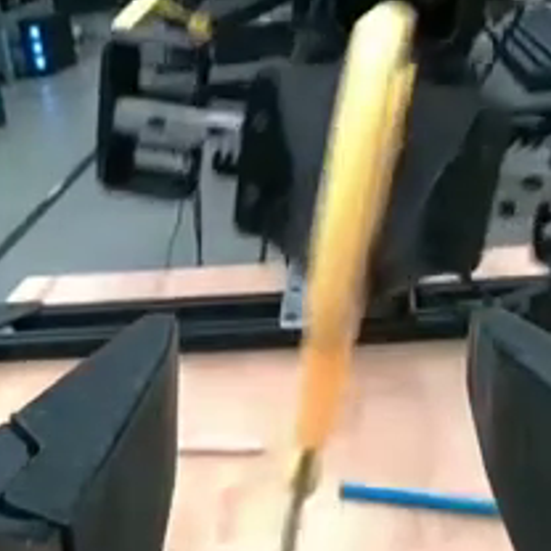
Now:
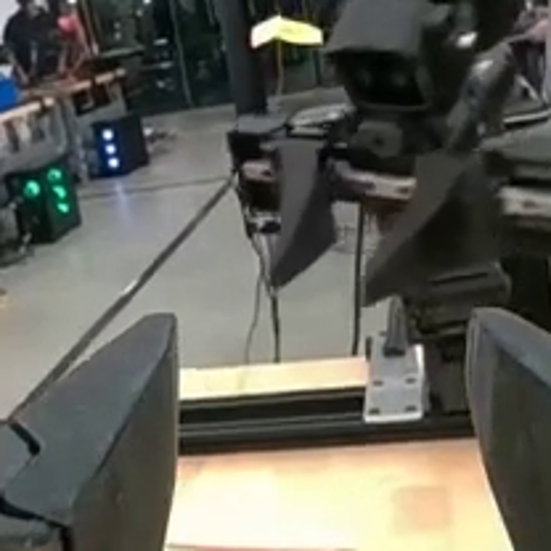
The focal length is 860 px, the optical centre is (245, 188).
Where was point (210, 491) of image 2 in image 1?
hidden
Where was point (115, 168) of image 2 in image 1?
[41, 67]
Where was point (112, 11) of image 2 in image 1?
out of view
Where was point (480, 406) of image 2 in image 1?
on the gripper
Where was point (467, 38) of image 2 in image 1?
moved
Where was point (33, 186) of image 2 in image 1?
out of view
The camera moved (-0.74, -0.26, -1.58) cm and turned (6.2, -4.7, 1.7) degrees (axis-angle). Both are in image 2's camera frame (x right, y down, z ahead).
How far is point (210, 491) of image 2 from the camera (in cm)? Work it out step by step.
In image 1: hidden, so can't triangulate
Depth ≈ 70.9 cm
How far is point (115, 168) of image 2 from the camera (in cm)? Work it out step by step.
In image 1: (41, 67)
Lens distortion: small
With the camera's turn undone = (41, 67) rotated by (-6.2, 4.7, -1.7) degrees = (114, 167)
Disparity in x = 114 - 115 = -1 px, too small to triangulate
Depth ≈ 601.8 cm
